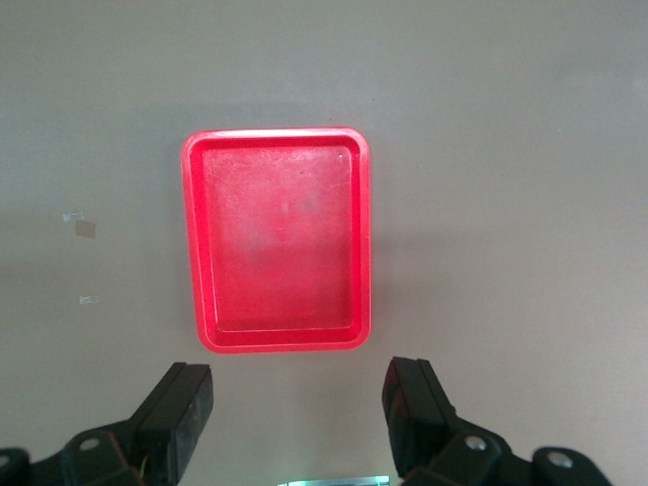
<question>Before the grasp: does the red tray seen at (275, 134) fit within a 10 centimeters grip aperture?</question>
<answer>No.</answer>
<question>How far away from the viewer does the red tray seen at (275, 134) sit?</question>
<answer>About 550 millimeters from the camera.</answer>
